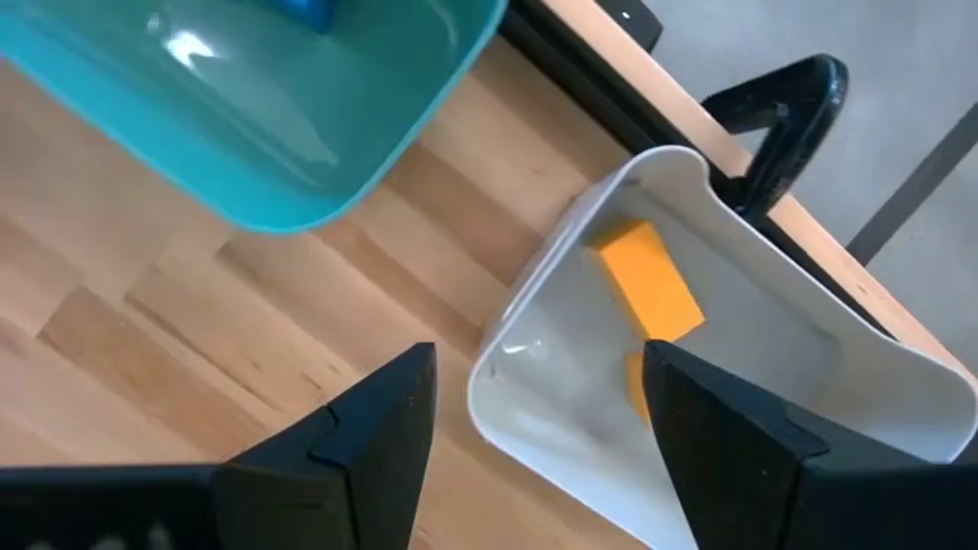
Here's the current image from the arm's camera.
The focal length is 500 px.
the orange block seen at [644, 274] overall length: 0.061 m
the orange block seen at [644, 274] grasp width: 0.031 m
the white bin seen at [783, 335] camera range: 0.288 m
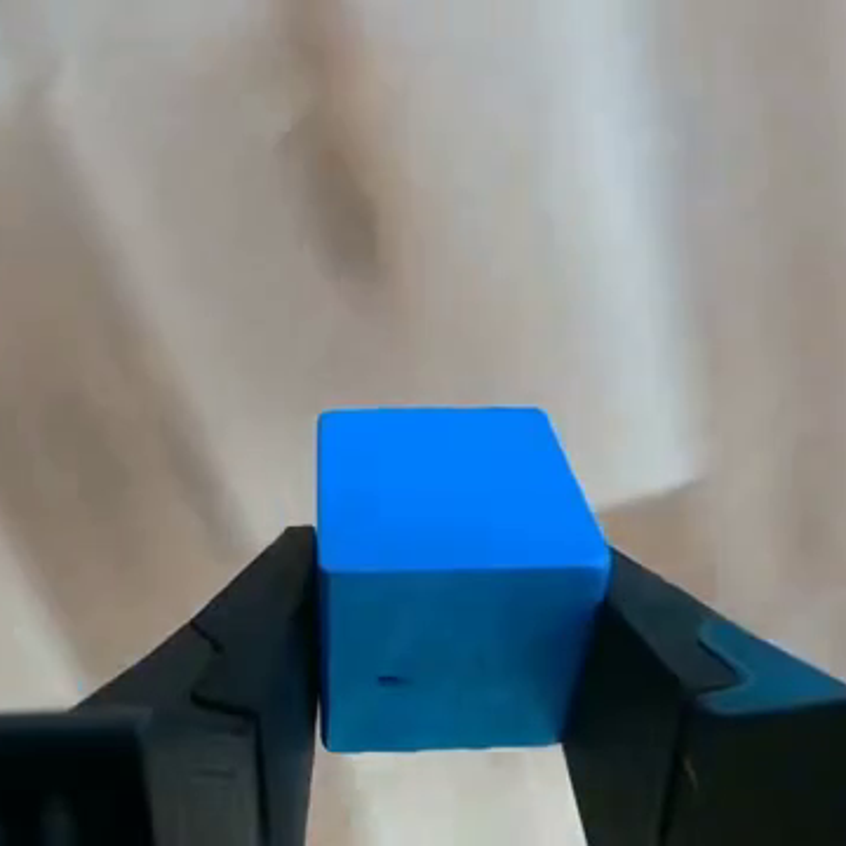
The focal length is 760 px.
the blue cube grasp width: 0.030 m
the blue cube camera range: 0.079 m
